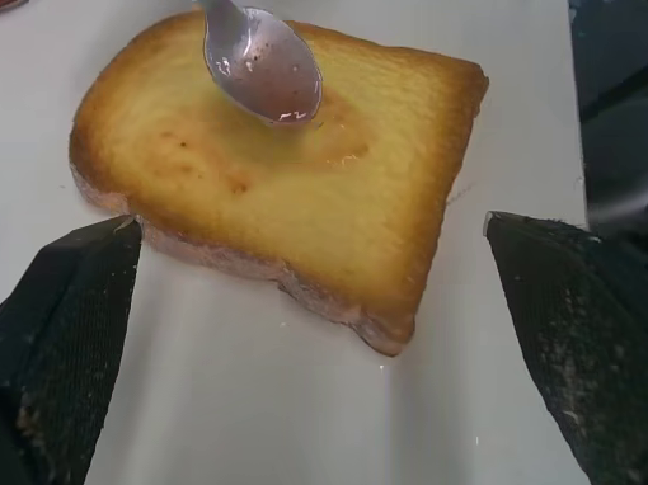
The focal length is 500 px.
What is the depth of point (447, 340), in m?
0.14
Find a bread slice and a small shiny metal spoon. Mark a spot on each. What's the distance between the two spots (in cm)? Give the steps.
Bread slice: pixel (328, 207), depth: about 15.1 cm
Small shiny metal spoon: pixel (261, 62), depth: about 15.0 cm
Gap across the image: about 4.8 cm
Depth gap = 15.1 - 15.0 = 0.1 cm
Total distance = sqrt(gap across the image^2 + depth gap^2) = sqrt(4.8^2 + 0.1^2) = 4.8 cm
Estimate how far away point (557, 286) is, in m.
0.08
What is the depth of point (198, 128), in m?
0.17
